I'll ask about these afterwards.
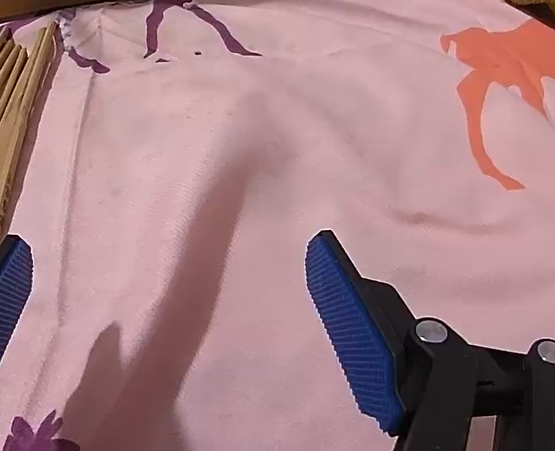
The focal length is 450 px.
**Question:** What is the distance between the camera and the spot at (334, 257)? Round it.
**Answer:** 11 centimetres.

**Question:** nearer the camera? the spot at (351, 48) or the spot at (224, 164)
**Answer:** The spot at (224, 164).

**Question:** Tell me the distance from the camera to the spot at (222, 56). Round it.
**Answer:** 23 centimetres.

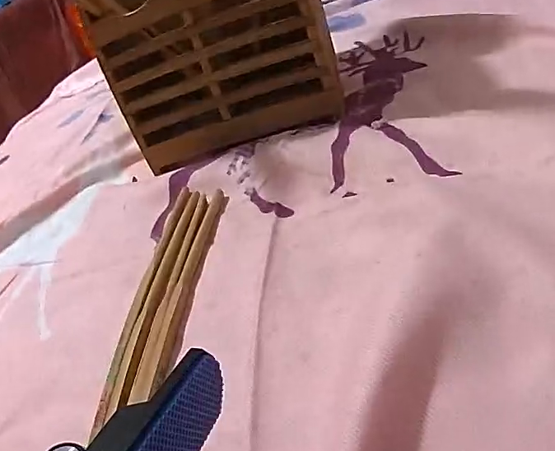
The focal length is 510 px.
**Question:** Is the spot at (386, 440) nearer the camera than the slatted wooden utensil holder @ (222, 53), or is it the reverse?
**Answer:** The spot at (386, 440).

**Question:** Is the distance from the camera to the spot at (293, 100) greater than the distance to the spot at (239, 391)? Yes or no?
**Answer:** Yes.

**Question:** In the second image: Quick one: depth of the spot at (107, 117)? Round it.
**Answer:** 51 centimetres.

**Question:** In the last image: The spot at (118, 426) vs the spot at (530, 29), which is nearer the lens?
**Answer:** The spot at (118, 426).

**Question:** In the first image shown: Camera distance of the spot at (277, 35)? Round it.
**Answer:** 24 centimetres.

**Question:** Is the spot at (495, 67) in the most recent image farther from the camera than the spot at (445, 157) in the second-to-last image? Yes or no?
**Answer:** Yes.

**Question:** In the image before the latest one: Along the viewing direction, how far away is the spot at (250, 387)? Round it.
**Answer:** 13 centimetres.

